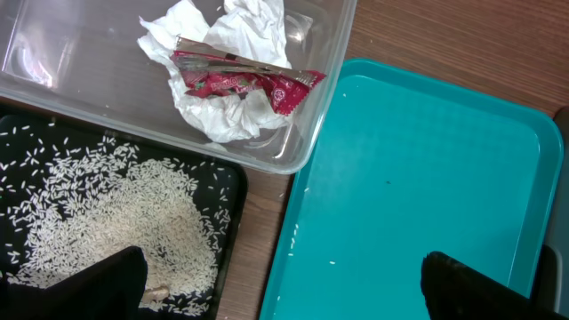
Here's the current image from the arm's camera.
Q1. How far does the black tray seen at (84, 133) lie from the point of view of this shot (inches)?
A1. 11.6 in.

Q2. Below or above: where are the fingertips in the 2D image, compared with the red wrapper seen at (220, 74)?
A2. Below.

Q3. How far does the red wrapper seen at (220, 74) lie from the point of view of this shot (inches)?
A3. 9.8 in.

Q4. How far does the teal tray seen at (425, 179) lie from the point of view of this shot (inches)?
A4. 13.2 in.

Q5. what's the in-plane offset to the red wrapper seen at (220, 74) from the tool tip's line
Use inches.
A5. Left by 2.2 in, up by 1.2 in.

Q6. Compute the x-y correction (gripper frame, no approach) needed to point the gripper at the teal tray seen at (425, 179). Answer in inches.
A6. Right by 6.4 in, down by 3.7 in.

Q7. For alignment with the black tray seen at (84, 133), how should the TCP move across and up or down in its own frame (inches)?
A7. Left by 8.1 in, down by 1.3 in.

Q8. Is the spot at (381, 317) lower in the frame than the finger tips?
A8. Yes.

